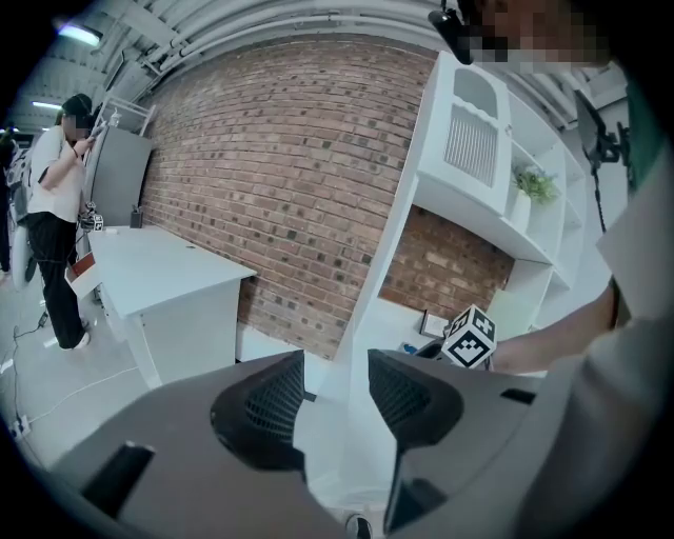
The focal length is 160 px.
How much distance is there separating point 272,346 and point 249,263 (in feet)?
1.72

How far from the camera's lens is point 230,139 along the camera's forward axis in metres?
0.69

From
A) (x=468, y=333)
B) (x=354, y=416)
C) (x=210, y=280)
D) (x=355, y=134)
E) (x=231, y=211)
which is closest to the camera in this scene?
(x=468, y=333)

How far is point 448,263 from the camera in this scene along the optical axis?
2.247 ft

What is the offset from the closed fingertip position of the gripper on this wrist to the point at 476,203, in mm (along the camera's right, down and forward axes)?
(402, -252, 248)

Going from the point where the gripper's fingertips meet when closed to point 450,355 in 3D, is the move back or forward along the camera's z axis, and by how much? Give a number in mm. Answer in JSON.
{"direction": "forward", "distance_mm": 105}

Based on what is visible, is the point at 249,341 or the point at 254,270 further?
the point at 249,341

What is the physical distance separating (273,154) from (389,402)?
0.99 metres

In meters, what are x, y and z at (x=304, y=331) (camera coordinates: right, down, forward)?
(-0.179, 0.337, 0.850)

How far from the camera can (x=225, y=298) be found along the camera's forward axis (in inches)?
24.41

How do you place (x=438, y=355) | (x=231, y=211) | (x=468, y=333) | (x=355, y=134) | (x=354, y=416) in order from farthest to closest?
(x=231, y=211) > (x=355, y=134) > (x=438, y=355) > (x=354, y=416) > (x=468, y=333)

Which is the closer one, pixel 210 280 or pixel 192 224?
pixel 210 280

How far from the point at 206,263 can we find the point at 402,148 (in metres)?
1.10

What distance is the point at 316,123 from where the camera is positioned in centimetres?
63.2

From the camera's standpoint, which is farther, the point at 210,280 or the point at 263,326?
the point at 263,326

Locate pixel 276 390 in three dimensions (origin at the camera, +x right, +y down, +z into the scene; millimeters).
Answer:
(-30, 60, 66)

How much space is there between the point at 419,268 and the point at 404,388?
0.75 meters

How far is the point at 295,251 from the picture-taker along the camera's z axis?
0.77 metres

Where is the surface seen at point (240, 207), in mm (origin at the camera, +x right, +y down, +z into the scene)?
(-529, -349, 764)

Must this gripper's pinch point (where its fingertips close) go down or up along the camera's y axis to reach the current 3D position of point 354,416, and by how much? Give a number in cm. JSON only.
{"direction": "down", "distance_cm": 21.3}

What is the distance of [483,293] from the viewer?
26.86 inches

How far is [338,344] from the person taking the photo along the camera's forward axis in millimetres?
841

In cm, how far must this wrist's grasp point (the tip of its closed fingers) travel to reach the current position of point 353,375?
29.5

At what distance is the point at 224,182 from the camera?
749 mm

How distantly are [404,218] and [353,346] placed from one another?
1.273ft

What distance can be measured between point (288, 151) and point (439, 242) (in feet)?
2.87

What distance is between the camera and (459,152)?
321mm
